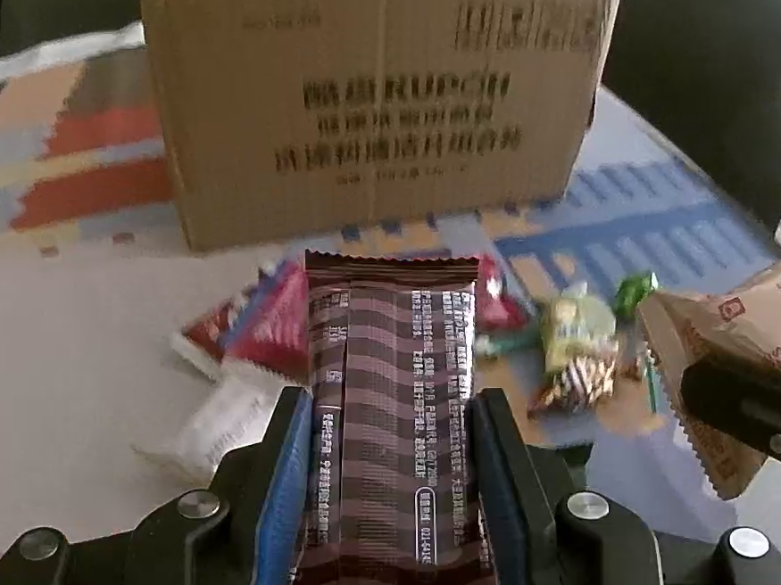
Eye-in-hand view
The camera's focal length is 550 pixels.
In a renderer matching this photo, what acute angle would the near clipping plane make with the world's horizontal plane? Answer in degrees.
44
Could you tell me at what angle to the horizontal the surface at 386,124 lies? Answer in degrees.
88
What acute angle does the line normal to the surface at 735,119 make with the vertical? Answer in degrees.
73
